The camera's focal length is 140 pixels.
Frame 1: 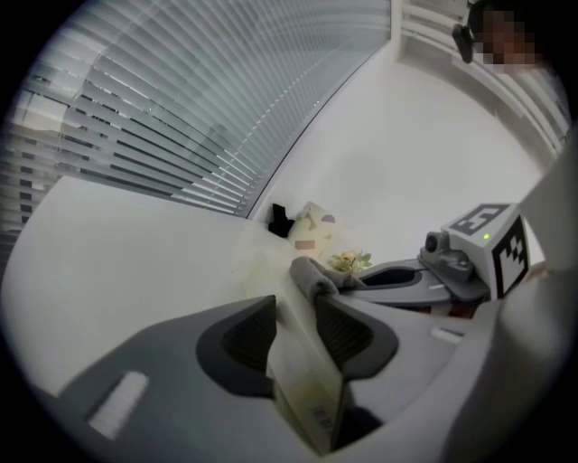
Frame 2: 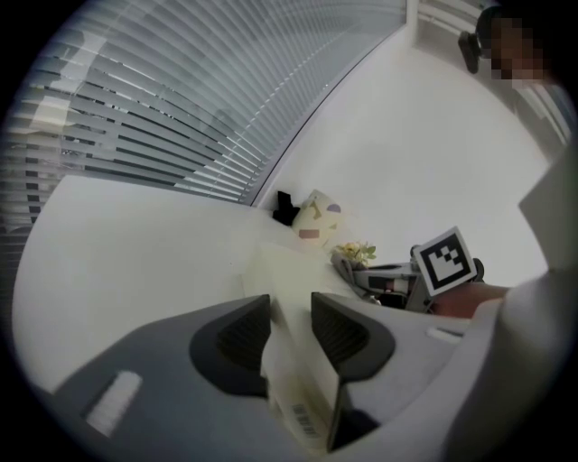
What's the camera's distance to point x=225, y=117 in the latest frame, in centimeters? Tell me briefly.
Point x=225, y=117 in the latest frame sits 25.8cm from the camera.

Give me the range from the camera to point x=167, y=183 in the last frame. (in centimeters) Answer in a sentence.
The range from the camera to point x=167, y=183 in the last frame is 25.2cm.

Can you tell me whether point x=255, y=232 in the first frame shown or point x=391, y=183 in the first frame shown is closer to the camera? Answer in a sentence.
Depth-wise, of point x=255, y=232 in the first frame shown and point x=391, y=183 in the first frame shown, the nearer is point x=255, y=232 in the first frame shown.

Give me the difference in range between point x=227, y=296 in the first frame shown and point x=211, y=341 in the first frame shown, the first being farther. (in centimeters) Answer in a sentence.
The additional distance from the camera to point x=227, y=296 in the first frame shown, beyond point x=211, y=341 in the first frame shown, is 9.2cm.

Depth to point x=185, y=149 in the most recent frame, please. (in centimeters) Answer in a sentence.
From the look of it, point x=185, y=149 in the most recent frame is 24.1cm from the camera.

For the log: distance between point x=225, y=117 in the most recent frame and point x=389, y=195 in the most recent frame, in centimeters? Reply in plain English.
Straight-line distance, point x=225, y=117 in the most recent frame to point x=389, y=195 in the most recent frame: 69.1cm.

